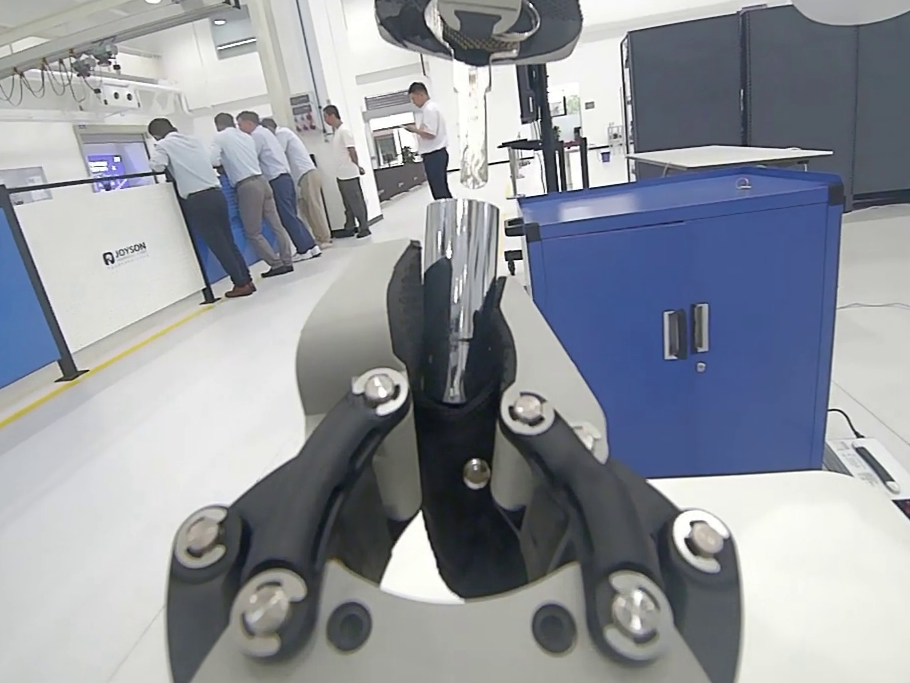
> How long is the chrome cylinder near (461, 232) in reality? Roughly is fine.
5 cm.
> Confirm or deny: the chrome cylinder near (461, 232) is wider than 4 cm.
No.
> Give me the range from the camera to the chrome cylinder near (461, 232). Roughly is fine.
11 cm.
